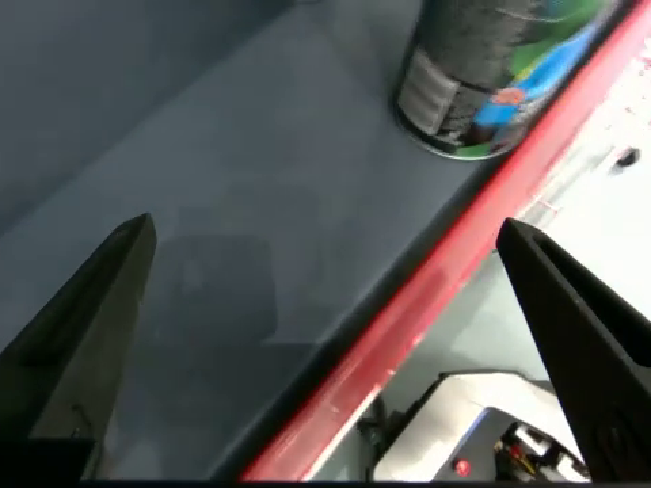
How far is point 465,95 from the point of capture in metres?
0.186

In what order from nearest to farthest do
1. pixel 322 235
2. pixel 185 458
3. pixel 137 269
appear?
pixel 137 269, pixel 185 458, pixel 322 235

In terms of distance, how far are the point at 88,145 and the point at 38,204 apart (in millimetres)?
37

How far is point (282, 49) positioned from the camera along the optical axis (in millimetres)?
243

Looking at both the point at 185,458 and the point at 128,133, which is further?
the point at 128,133

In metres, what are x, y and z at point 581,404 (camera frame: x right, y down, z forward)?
(0.053, 0.034, 0.096)

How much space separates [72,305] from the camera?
0.085 m

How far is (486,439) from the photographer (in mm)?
878

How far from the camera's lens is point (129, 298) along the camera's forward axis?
103 mm

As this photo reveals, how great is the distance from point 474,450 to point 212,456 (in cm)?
83.7

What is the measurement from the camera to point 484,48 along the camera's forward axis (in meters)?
0.163

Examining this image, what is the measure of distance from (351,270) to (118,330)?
11.9 cm

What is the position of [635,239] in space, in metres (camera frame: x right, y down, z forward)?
(0.842, -0.013, 1.262)

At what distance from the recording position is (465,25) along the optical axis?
0.161 meters

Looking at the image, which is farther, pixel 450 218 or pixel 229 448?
pixel 450 218

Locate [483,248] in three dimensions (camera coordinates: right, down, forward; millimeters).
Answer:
(78, 2, 226)

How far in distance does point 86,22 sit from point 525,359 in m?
1.239

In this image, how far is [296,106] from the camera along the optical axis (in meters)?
0.230

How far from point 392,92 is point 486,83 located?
0.068m

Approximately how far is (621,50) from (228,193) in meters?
0.239

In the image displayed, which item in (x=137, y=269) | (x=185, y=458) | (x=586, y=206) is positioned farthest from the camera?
(x=586, y=206)

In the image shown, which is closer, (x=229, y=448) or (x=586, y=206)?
(x=229, y=448)

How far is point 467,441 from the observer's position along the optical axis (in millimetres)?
869
